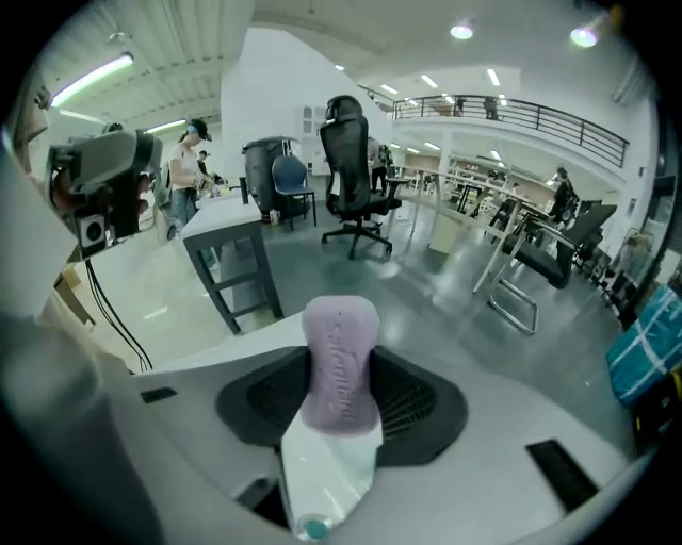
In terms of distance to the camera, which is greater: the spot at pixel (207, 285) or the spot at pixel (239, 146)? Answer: spot at pixel (239, 146)
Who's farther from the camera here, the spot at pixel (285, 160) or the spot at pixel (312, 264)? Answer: spot at pixel (285, 160)
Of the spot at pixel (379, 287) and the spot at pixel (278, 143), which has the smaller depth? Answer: spot at pixel (379, 287)
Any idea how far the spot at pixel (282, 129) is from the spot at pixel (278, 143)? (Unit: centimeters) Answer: 121
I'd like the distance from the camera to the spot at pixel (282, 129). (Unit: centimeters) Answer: 219
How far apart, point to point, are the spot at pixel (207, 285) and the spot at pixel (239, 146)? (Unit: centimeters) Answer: 211
